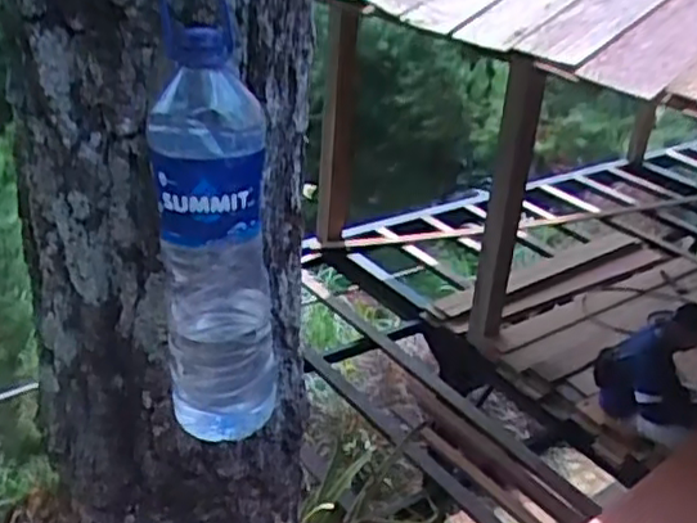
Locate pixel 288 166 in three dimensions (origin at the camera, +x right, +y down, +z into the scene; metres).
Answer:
(-0.052, -0.083, 0.687)

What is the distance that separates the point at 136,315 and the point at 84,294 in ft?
0.15

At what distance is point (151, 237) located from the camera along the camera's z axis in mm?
615

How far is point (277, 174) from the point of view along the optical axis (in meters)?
0.67

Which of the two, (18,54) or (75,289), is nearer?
(18,54)

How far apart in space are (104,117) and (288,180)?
0.558 feet

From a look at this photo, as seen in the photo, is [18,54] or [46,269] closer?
[18,54]

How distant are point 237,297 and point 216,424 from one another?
0.10 metres

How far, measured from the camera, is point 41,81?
0.58 m

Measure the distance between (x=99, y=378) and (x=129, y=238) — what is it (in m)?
0.14

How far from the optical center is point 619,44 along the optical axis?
0.77m

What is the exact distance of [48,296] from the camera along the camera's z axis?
69.6 centimetres

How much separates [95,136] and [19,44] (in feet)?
0.28

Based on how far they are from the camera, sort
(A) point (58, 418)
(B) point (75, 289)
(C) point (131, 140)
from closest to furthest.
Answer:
(C) point (131, 140) → (B) point (75, 289) → (A) point (58, 418)

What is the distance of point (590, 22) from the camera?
32.01 inches

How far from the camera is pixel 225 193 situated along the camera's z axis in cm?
53.4

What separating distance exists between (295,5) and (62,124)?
7.84 inches

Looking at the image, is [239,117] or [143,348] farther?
[143,348]

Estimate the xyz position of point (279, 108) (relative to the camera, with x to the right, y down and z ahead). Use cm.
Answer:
(-5.6, -12.4, 64.0)

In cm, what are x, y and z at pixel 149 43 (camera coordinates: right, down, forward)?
(-13.8, -15.2, 55.1)

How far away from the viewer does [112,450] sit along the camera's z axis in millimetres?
696

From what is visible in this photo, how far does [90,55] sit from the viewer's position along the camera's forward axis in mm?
565

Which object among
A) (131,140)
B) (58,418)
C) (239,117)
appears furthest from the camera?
(58,418)
